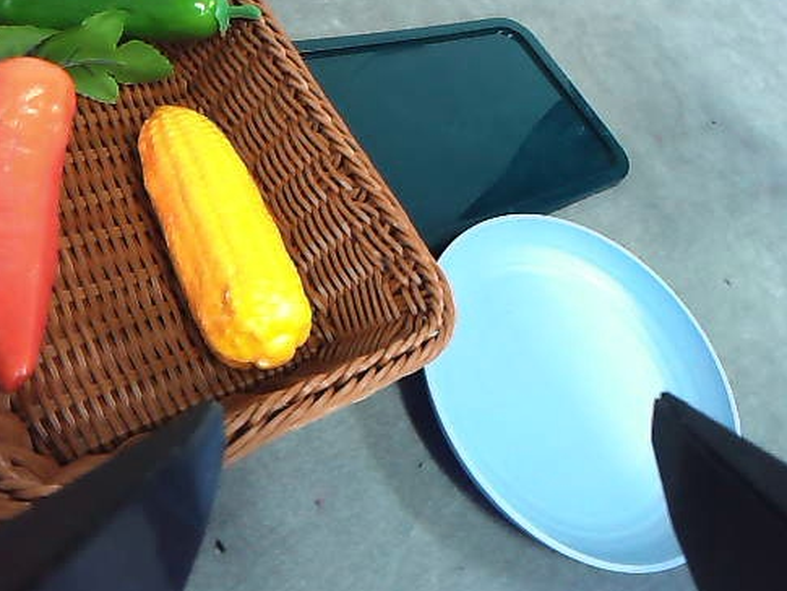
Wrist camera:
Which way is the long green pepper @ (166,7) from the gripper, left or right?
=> left
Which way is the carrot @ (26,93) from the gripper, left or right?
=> left
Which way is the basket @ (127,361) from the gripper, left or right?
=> left
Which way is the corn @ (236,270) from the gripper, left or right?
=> left
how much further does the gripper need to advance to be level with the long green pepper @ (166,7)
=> approx. 0.270 m
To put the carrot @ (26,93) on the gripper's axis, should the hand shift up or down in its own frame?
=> up
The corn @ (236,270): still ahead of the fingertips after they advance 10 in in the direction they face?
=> no
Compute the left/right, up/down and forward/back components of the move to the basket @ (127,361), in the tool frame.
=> 0.129 m left, 0.081 m down and 0.160 m forward
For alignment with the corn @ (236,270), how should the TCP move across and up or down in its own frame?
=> 0.083 m left and 0.044 m down
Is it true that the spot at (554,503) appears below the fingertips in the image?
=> yes
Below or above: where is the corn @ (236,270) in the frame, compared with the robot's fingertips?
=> above
